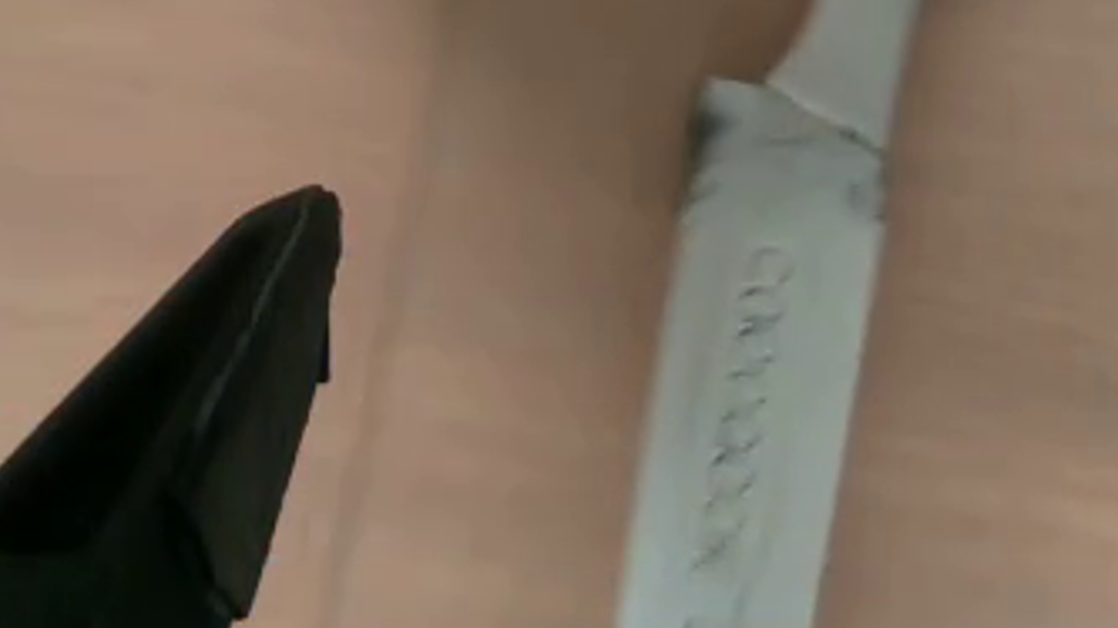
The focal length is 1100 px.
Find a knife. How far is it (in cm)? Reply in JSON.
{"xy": [787, 223], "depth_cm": 24.4}
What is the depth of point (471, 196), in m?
0.259
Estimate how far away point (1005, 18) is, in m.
0.272
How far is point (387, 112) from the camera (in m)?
0.262
